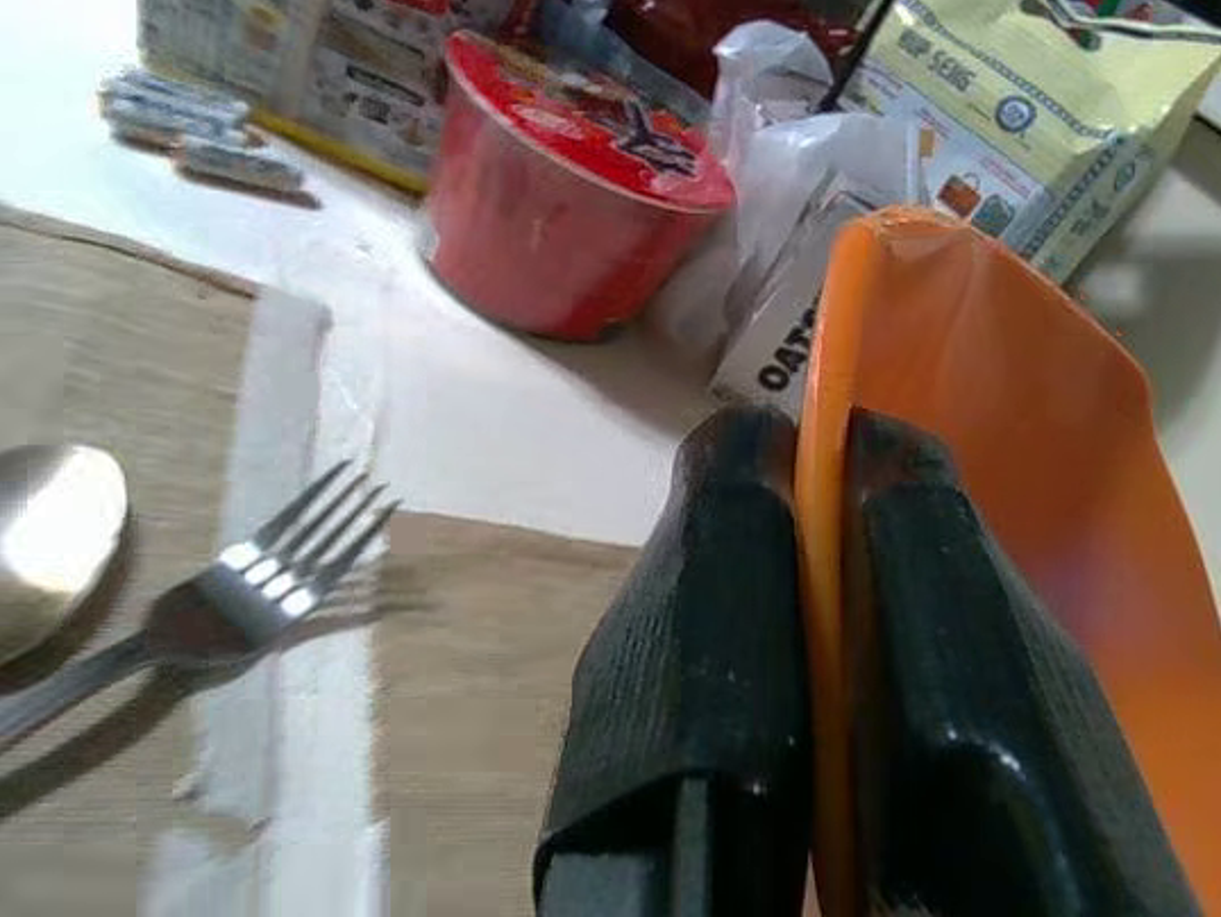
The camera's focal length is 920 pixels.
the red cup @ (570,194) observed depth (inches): 12.5
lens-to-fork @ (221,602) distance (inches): 8.4
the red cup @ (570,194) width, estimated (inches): 4.2
